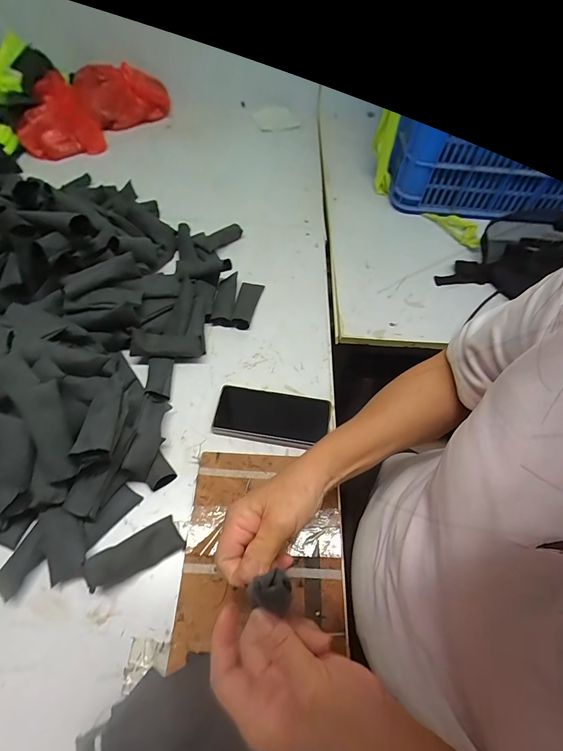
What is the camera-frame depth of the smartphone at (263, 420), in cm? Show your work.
Edges: (216, 408), (328, 427)
Real size parallel to the image plane ≈ 16.1 cm
Size in the image = sqrt((328 - 216)^2 + (427 - 408)^2) = 114 px
Focal length ≈ 350 px
Distance from the camera = focal length * real size / size in the image = 350 * 16.1 / 114 = 49.4 cm
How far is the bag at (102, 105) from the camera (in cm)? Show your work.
Edges: (16, 128), (171, 103)
Real size parallel to the image plane ≈ 38.8 cm
Size in the image = sqrt((171 - 16)^2 + (128 - 103)^2) = 157 px
Distance from the camera = focal length * real size / size in the image = 350 * 38.8 / 157 = 86.5 cm
